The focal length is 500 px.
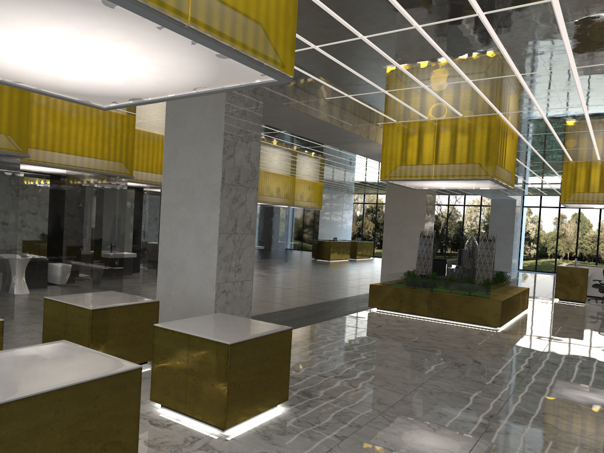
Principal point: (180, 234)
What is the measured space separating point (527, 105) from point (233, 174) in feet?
26.7

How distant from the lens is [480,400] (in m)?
7.97

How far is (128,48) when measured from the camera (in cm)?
463

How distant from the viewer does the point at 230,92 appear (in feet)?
32.9

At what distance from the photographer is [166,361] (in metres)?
6.71

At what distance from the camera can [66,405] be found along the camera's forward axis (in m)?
4.27

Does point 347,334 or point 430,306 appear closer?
point 347,334

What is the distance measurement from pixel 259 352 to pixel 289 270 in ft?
75.1

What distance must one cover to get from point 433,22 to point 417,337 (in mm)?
7658

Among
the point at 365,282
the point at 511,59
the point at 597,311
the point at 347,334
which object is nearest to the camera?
the point at 511,59

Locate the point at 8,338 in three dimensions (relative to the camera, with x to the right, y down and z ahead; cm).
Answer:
(-347, 212, 1017)

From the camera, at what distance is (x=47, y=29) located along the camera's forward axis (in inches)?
168

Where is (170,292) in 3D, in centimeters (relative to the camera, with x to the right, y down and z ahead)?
(-20, 125, 1082)

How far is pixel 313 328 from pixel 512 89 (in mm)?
7124

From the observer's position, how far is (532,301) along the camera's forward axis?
813 inches

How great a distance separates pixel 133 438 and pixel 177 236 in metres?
6.14

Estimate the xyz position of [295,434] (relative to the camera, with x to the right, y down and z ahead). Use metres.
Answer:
(1.44, 2.50, 6.29)

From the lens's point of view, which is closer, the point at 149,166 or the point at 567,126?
the point at 567,126

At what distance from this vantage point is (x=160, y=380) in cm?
678

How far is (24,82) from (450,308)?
13.6 meters

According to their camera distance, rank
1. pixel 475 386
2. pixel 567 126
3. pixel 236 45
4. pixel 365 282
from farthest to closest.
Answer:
pixel 365 282 → pixel 567 126 → pixel 475 386 → pixel 236 45

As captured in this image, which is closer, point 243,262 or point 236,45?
point 236,45

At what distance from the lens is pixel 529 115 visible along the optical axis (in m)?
13.6
